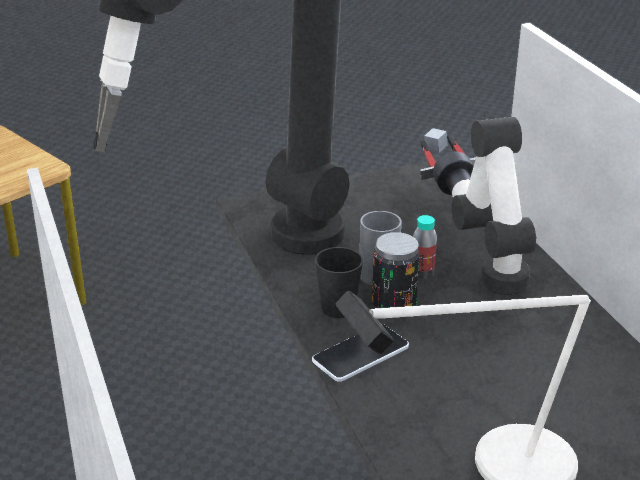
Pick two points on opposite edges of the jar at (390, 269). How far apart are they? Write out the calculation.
True size ≈ 7.6 cm
Endpoints: (373, 269), (418, 271)
Size in pixels = √((418 − 373)² + (271 − 269)²) = 45 px
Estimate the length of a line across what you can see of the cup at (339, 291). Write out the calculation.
True size ≈ 12.0 cm
Endpoints: (339, 247), (339, 317)
Size in pixels = 317 − 247 = 70 px
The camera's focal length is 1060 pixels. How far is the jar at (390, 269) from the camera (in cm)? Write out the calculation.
Distance = focal length × true size ÷ size in pixels = 1060 × 7.6 ÷ 45 = 179.0 cm
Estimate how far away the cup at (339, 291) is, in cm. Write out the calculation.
Distance = focal length × true size ÷ size in pixels = 1060 × 12.0 ÷ 70 = 181.7 cm
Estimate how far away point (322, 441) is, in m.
2.709
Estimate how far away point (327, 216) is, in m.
1.967
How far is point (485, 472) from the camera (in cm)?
147.9
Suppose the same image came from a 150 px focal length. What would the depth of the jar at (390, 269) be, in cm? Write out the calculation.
Distance = focal length × true size ÷ size in pixels = 150 × 7.6 ÷ 45 = 25.3 cm
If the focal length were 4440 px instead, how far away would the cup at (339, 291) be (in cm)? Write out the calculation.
Distance = focal length × true size ÷ size in pixels = 4440 × 12.0 ÷ 70 = 761.1 cm
